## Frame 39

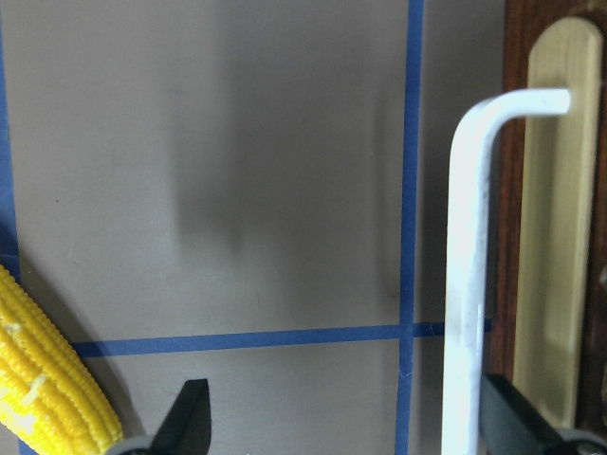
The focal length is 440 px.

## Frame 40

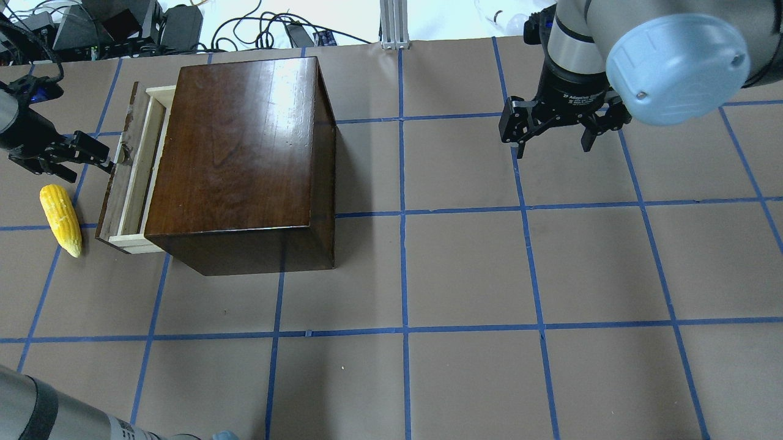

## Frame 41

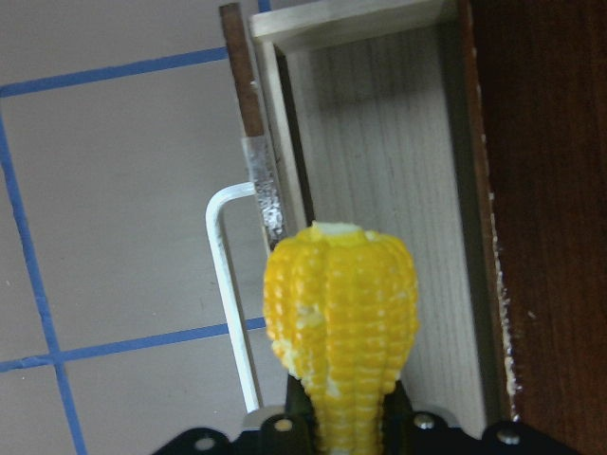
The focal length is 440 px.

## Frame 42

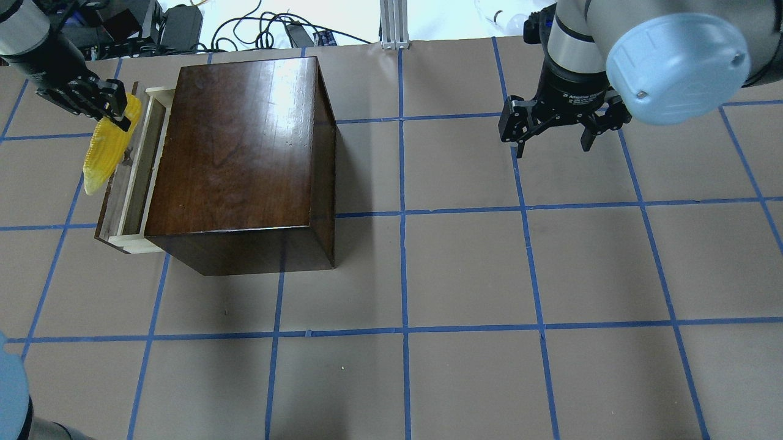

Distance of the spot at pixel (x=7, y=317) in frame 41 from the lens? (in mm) Looks like 400mm.
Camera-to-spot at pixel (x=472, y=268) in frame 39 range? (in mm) It's 135mm away.
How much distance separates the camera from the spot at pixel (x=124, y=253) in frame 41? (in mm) Looks like 395mm.
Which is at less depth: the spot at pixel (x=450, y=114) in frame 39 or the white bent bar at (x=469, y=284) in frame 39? Going with the white bent bar at (x=469, y=284) in frame 39.
